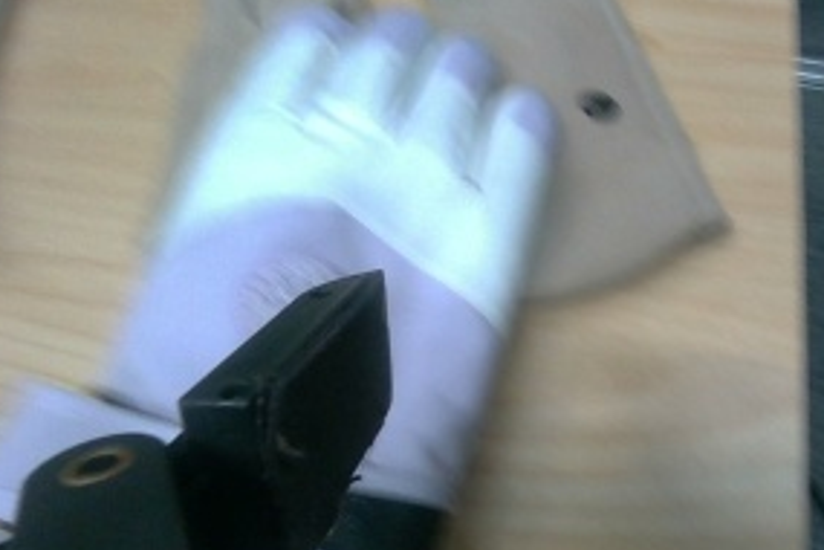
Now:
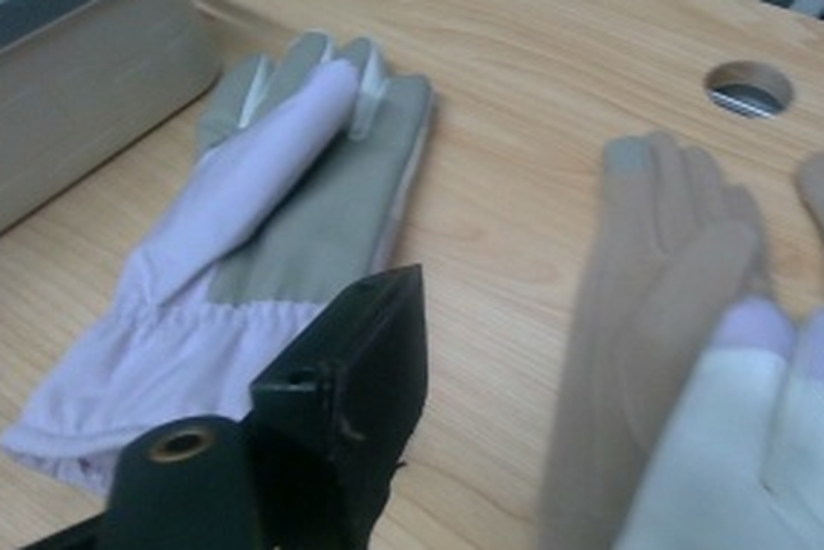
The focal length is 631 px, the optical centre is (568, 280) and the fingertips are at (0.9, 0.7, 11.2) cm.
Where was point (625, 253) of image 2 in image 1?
[220, 35]
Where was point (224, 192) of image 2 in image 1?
out of view
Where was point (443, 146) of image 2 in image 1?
[32, 3]
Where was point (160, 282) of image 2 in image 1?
out of view
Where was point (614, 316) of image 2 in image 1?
[216, 89]
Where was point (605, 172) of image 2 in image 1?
out of view
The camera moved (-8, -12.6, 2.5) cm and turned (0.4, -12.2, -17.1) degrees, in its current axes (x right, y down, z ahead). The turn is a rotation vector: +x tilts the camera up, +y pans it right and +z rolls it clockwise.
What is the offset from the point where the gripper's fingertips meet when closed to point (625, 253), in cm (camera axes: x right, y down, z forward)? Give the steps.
Same point in image 1: (220, 35)
Lens distortion: small
Without the rotation = (220, 35) rotated by (-0.4, 12.2, 17.1) degrees = (455, -7)
Shift in y = -7 - 253 = -260 px
Pixels from centre = -7 - 280 = -287 px
Depth = (focal length * move down - pixels from centre * move ahead) / shift = (631 * (-12.6) - (-287) * 2.5) / (-260) = (-7950.6 - (-717.5)) / (-260) = -7233.1 / (-260) = 27.8 cm
Right of the camera = (x - centre x) * depth / focal length = (625 - 568) * 27.8 / 631 = 2.5 cm
Down from the camera = (y - centre y) * depth / focal length = (253 - 280) * 27.8 / 631 = -1.2 cm
From the fingertips = (right, down, depth) - fingertips = (2.5, -1.2, 27.8) - (0.9, 0.7, 11.2) = (1.6, -1.9, 16.6) cm
Between the fingers? no
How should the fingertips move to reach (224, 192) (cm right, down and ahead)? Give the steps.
Same point in image 1: out of view, so can't triangulate
Estimated depth ≈ 25.3 cm
Right of the camera = (x - centre x) * depth / focal length = (224 - 568) * 25.3 / 631 = -13.8 cm
Down from the camera = (y - centre y) * depth / focal length = (192 - 280) * 25.3 / 631 = -3.5 cm
From the fingertips = (right, down, depth) - fingertips = (-13.8, -3.5, 25.3) - (0.9, 0.7, 11.2) = (-14.7, -4.2, 14.1) cm
Between the fingers? no
